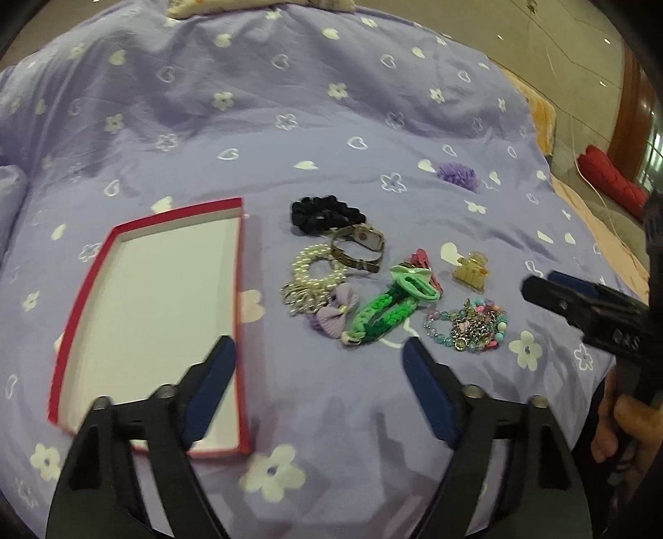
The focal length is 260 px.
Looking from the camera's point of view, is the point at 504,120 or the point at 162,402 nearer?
the point at 162,402

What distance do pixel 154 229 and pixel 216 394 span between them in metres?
0.314

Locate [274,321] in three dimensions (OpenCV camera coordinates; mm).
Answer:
(-39, 43, 221)

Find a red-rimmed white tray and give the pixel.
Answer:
[82, 299]

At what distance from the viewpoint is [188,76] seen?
344 millimetres

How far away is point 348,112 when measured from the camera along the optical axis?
1.571 feet

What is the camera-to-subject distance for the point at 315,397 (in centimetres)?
17.3

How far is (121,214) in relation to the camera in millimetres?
322

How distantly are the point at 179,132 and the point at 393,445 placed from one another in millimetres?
570

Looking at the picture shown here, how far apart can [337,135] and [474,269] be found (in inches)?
14.62

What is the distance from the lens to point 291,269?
10.36 inches

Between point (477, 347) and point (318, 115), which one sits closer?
point (477, 347)

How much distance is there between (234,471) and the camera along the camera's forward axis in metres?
0.122

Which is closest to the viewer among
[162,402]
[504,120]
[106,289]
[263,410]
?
[162,402]

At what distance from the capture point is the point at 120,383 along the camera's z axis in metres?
0.167

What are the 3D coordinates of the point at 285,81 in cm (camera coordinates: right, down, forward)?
(-7.3, -40.5, 42.7)

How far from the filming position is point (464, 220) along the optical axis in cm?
32.5

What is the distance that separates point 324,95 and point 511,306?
1.709 ft
